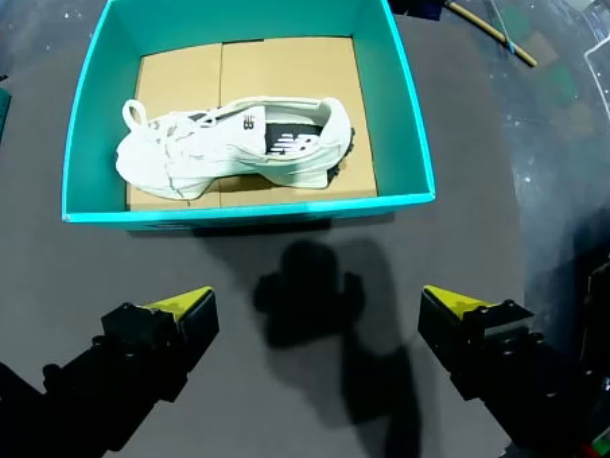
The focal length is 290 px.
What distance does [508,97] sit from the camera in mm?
1310

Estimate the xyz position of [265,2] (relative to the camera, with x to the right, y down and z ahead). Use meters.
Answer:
(-0.056, -0.299, 0.290)

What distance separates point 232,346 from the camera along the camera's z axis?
1.164ft

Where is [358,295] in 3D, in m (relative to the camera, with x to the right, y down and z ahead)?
(0.071, 0.091, 0.373)

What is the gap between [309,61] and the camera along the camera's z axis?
0.374 metres

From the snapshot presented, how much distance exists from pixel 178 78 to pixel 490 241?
0.557m

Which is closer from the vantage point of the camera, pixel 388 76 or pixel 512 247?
pixel 388 76

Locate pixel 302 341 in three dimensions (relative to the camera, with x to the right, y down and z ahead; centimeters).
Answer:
(-0.4, 15.2, 36.3)

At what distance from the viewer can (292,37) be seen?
37.1 cm

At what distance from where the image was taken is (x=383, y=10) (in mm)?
254

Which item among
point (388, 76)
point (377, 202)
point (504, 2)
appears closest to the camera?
point (377, 202)

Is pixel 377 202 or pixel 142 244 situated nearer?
pixel 377 202

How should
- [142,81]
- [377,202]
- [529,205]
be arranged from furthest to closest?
[529,205]
[142,81]
[377,202]

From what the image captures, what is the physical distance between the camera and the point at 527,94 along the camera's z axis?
4.373 feet

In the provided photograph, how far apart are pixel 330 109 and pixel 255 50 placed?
217mm

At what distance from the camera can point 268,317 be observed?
1.186 ft

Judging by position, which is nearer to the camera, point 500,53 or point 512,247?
point 512,247

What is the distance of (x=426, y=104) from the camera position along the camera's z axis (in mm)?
397

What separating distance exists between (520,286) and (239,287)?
1.546ft

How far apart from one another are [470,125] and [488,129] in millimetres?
42

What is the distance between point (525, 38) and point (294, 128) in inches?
97.95

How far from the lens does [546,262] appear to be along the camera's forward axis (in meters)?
1.271

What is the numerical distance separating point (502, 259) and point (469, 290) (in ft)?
0.289
